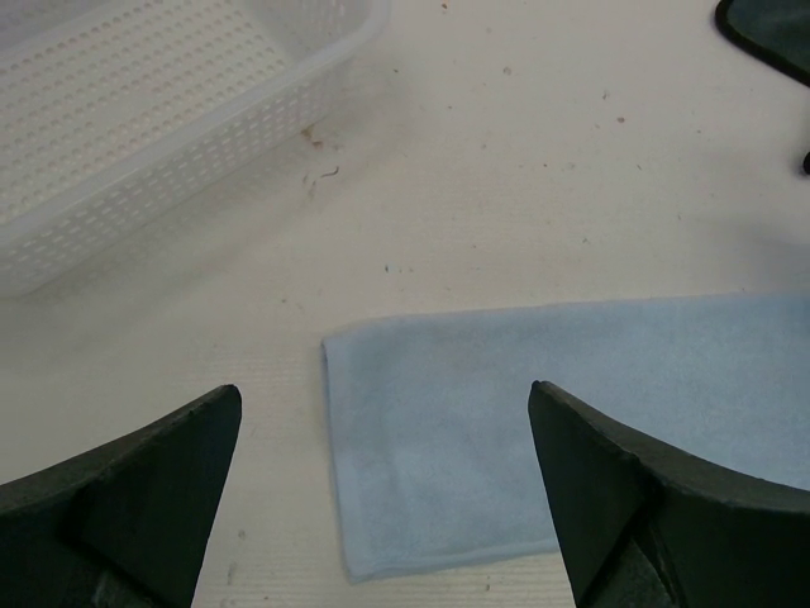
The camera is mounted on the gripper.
Drag the white basket @ (x=136, y=100) horizontally toward the nearest side edge of the frame. Which of its sides is at the back, right or left?
Answer:
right
To slip past the white basket @ (x=136, y=100) without contact, should the gripper travel along the left or right part of the frame?
Answer:
right
